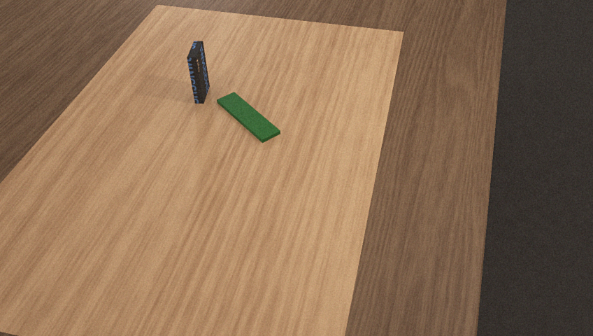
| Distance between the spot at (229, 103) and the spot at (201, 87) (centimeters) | 5 |
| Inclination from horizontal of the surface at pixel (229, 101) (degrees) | 0 |
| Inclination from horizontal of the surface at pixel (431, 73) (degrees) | 0 |
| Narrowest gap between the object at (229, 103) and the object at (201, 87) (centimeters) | 2 |
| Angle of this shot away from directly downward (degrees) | 46 |
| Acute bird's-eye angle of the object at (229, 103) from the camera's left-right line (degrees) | 52 |
